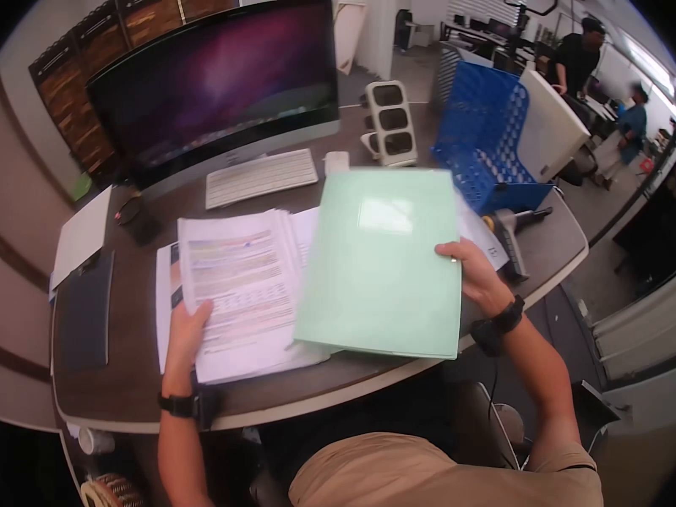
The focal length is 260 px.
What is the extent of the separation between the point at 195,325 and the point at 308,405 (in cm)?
23.3

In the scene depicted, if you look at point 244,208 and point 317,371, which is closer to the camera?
point 317,371

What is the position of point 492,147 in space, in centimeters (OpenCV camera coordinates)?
(43.0, -30.3, 58.7)

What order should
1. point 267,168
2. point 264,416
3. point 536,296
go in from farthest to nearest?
1. point 267,168
2. point 536,296
3. point 264,416

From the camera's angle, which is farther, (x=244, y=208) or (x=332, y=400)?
(x=244, y=208)

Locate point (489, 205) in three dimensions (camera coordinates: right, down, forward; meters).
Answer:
(0.338, -0.110, 0.499)

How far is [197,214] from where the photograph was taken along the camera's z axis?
1.863 ft

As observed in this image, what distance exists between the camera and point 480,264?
1.147 ft

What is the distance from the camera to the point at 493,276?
34.5 cm

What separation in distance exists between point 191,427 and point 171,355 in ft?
0.414

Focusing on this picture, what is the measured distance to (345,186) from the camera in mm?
471

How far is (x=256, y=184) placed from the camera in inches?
23.76

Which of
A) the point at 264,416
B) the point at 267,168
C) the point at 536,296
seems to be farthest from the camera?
the point at 267,168

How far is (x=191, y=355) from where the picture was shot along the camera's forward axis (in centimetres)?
34.6

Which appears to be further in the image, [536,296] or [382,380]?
[536,296]

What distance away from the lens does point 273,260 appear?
1.541ft

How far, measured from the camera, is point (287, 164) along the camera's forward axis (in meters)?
0.634

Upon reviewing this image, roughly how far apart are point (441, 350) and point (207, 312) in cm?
38.0

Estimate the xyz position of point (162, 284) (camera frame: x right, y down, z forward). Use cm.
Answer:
(-38.1, 6.3, 46.5)

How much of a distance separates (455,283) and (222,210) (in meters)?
0.539

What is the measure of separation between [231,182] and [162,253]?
246 millimetres

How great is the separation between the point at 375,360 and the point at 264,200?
0.446 m

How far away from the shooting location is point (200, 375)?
341mm
